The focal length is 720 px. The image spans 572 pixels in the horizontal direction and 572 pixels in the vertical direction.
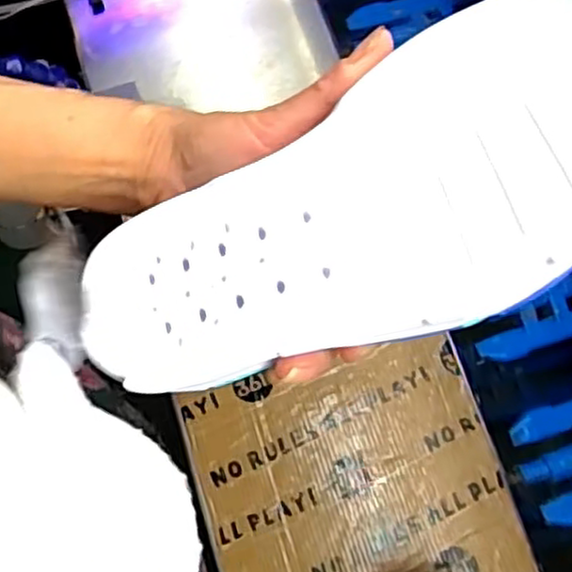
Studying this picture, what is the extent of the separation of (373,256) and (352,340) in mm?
33

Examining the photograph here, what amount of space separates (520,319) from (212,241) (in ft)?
1.408

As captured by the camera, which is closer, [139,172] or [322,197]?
[322,197]

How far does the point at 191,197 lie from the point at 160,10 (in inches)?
18.54

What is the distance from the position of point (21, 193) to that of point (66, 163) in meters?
0.030

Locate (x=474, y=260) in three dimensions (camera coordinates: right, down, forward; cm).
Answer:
(6.6, -0.9, 25.5)

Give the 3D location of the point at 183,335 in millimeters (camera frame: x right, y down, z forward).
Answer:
(-45, 21, 314)

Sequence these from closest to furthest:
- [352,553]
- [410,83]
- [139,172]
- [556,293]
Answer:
[410,83], [139,172], [352,553], [556,293]

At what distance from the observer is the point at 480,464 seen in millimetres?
594

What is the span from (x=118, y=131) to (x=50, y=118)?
30mm

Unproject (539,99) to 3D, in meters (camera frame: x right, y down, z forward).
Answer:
(0.085, -0.063, 0.241)

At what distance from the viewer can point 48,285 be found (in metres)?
0.280

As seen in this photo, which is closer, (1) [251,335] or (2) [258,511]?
(1) [251,335]

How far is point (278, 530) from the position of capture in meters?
0.577

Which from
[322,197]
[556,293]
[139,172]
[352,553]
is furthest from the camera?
[556,293]

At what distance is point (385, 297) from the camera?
0.269 metres

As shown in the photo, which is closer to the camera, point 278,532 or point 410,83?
point 410,83

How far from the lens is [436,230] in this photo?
261 mm

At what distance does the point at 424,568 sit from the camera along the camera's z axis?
0.577 m

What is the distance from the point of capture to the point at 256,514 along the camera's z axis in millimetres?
580

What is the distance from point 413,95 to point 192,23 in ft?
1.641

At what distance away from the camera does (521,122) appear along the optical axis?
24.5 centimetres

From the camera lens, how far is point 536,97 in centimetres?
24.1
